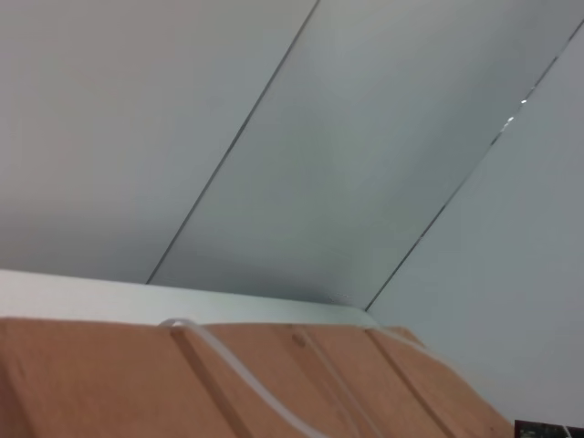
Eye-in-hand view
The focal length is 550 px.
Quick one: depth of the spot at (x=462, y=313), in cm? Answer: 86.9 centimetres
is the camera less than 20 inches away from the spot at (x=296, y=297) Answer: no
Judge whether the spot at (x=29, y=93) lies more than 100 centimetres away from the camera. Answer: no
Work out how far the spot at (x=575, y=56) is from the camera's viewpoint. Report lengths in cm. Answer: 82.1 centimetres
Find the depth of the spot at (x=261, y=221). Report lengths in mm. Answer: 766 millimetres
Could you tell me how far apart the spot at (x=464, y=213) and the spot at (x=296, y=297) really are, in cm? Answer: 30.1 centimetres
